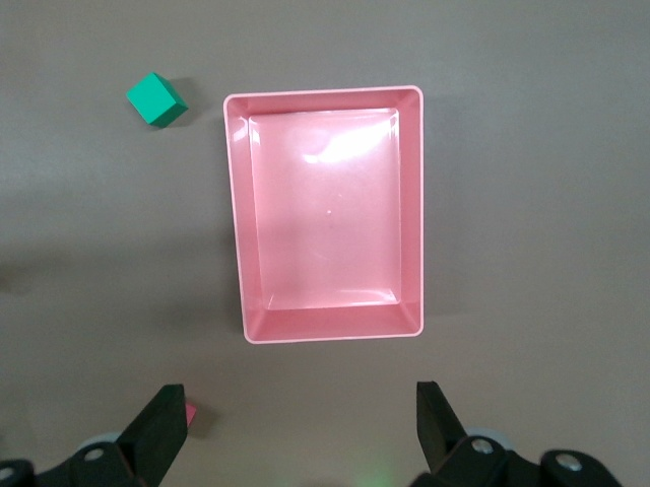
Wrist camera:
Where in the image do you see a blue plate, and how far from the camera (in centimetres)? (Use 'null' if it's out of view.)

null

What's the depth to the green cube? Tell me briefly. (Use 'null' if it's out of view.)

Along the camera's viewing axis, the green cube is 51.6 centimetres out.

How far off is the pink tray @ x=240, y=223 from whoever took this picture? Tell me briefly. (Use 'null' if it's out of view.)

The camera is separated from the pink tray @ x=240, y=223 by 52.1 centimetres.

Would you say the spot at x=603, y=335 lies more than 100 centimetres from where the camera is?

nope

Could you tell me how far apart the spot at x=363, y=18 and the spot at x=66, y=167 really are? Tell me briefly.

The real-world distance between the spot at x=363, y=18 and the spot at x=66, y=167 is approximately 48.4 centimetres.

